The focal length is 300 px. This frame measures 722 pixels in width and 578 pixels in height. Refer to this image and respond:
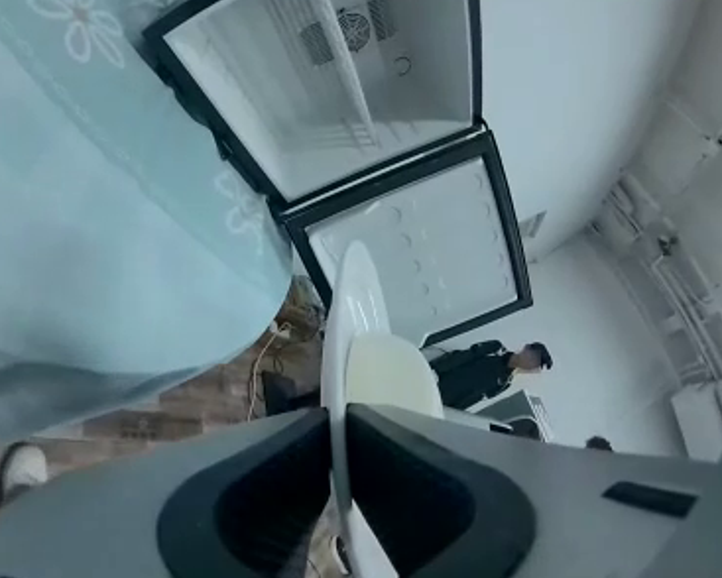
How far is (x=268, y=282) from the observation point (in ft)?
1.54

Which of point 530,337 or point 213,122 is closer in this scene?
point 213,122

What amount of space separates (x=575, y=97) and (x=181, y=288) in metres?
1.63

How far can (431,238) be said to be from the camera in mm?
591

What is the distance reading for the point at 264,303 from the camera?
1.411 feet

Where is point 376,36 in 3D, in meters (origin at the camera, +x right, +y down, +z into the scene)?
(0.040, -0.521, 0.487)

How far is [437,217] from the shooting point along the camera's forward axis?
0.57 m

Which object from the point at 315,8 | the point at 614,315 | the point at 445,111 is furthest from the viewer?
the point at 614,315

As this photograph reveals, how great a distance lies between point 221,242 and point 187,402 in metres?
1.01

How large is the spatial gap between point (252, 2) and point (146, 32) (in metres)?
0.25

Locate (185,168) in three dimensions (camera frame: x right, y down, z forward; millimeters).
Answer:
(-227, -154, 327)

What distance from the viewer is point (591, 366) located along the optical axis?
2312 millimetres

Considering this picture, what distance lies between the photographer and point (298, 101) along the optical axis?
1.893ft

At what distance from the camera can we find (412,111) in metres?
0.56

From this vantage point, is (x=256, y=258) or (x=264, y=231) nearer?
(x=256, y=258)

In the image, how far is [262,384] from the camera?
1640 millimetres

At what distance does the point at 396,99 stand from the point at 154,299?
24.90 inches

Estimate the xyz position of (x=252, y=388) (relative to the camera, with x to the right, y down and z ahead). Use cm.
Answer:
(-58.3, 55.4, 154.3)

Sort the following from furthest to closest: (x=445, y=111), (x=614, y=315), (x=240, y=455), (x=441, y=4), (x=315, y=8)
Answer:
(x=614, y=315), (x=445, y=111), (x=315, y=8), (x=441, y=4), (x=240, y=455)

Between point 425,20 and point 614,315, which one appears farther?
point 614,315

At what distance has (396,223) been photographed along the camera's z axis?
57.3cm

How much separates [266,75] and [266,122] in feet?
0.35

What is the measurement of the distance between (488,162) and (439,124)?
0.12 meters
